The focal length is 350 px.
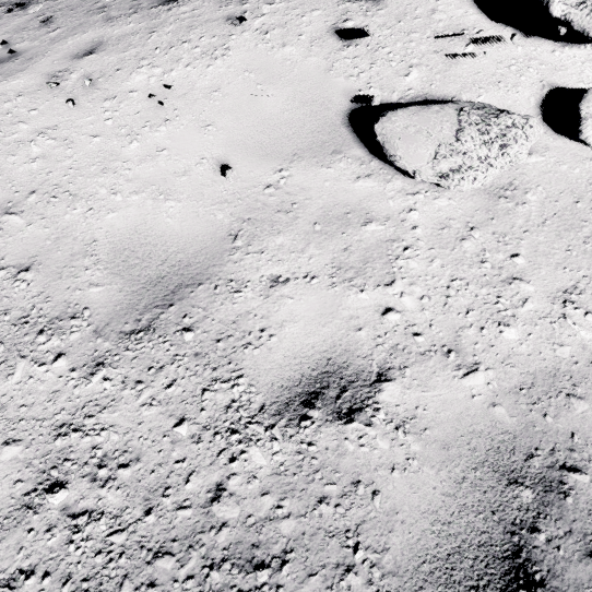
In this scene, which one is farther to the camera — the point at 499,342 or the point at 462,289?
the point at 462,289

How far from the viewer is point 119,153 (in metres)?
2.86

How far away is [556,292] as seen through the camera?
7.22 feet

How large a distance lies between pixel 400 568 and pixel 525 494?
0.66 metres

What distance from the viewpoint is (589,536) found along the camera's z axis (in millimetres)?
1442

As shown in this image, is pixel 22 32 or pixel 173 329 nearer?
pixel 173 329

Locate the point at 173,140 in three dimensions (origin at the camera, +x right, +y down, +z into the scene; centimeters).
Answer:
(-103, -129, 295)

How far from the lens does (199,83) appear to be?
3.25 m

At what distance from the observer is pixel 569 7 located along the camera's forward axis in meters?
2.89

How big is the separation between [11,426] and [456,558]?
2188 mm

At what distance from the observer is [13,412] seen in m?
1.74

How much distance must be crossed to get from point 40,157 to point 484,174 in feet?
11.1

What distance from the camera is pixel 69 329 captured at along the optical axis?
6.58 feet

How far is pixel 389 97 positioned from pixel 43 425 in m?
3.37

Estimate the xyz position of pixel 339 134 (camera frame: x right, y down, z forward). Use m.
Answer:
(0.34, -1.28, 2.91)

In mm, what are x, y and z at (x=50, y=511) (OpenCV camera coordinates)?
(-1137, 1001, 1507)

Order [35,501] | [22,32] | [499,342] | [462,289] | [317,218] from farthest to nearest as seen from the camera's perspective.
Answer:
[22,32]
[317,218]
[462,289]
[499,342]
[35,501]

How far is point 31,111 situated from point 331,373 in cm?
355

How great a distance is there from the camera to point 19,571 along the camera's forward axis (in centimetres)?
138

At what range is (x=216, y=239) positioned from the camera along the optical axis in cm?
238

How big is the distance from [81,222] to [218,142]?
125 centimetres

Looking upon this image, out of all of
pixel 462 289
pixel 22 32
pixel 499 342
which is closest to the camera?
pixel 499 342
